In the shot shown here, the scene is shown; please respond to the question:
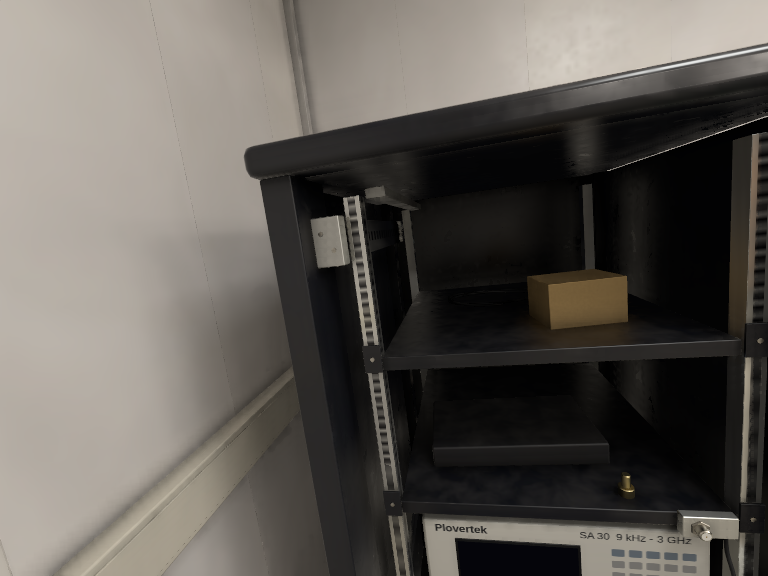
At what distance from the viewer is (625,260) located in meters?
0.901

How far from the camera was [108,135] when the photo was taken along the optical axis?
574mm

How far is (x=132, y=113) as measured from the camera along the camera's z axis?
24.49 inches

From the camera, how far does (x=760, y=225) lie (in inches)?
16.41

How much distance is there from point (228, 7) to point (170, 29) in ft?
0.986

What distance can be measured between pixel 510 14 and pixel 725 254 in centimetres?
105.0

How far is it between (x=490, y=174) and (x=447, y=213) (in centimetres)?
40.5

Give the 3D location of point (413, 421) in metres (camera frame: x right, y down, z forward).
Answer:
(0.103, 0.466, 1.235)

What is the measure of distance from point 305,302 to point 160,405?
1.219 feet

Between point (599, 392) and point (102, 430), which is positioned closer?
point (102, 430)

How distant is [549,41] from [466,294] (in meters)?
0.921

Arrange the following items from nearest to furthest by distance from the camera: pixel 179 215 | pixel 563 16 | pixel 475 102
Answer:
pixel 475 102 < pixel 179 215 < pixel 563 16

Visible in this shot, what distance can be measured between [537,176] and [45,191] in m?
0.950

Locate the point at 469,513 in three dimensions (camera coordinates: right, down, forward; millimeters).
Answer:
(136, 359, 563)

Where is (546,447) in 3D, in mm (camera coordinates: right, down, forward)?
(283, 278, 616)

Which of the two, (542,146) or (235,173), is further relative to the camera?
(235,173)

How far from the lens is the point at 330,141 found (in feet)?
1.360

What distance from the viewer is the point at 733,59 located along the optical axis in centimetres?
32.8

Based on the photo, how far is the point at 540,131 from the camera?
0.395 meters

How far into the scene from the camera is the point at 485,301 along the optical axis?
2.713ft

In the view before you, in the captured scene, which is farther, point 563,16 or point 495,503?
point 563,16

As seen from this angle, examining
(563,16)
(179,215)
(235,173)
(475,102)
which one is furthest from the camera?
(563,16)

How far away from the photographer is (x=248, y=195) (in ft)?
3.116
